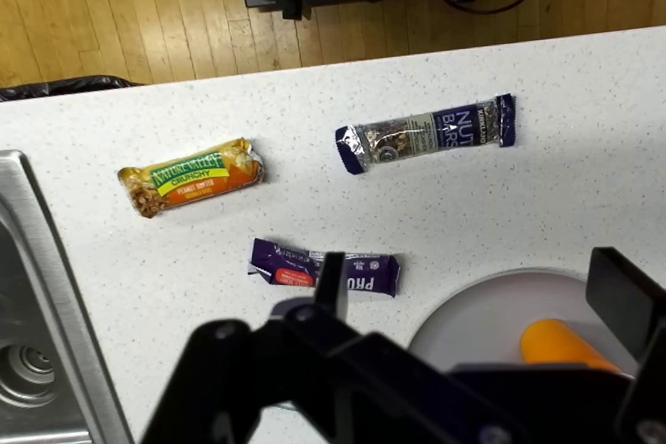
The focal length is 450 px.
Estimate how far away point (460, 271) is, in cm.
46.5
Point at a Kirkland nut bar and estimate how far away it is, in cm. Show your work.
Position in the image: (425, 132)
Edge pixels: (339, 153), (514, 118)
Size in pixels = √((514 - 339)² + (153 - 118)²) = 178 px
True size ≈ 16.0 cm
Depth = focal length × true size / size in pixels = 450 × 16.0 / 178 = 40.4 cm
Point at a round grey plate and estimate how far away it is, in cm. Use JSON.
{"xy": [477, 320], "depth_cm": 48.0}
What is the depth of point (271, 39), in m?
1.213
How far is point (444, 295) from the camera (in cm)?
47.4
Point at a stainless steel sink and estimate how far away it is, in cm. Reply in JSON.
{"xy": [43, 259], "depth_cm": 45.4}
